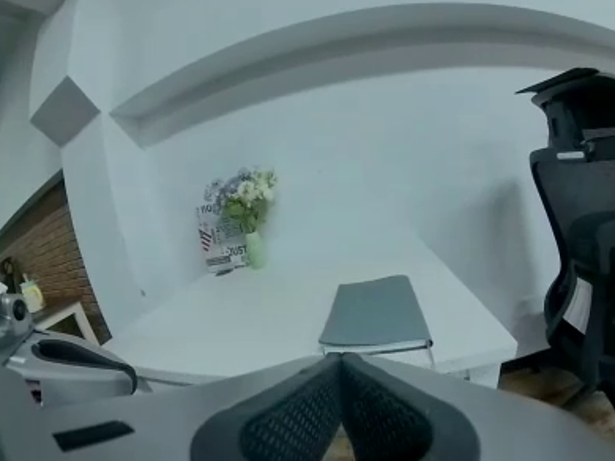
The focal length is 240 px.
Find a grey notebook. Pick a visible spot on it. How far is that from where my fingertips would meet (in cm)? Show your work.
Where the fingertips would meet: pixel (326, 347), depth ≈ 10.7 cm
Grey notebook: pixel (379, 314), depth ≈ 37.7 cm
Ahead = object depth − fingertip depth = 37.7 − 10.7 = 27.0 cm
Right of the fingertips ≈ 6.9 cm
Down from the fingertips ≈ 7.7 cm
Straight-line distance = √(ahead² + right² + down²) = √(27.0² + 6.9² + 7.7²) = 28.9 cm
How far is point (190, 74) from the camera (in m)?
0.664
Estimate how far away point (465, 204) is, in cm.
79.2
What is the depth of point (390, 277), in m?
0.521
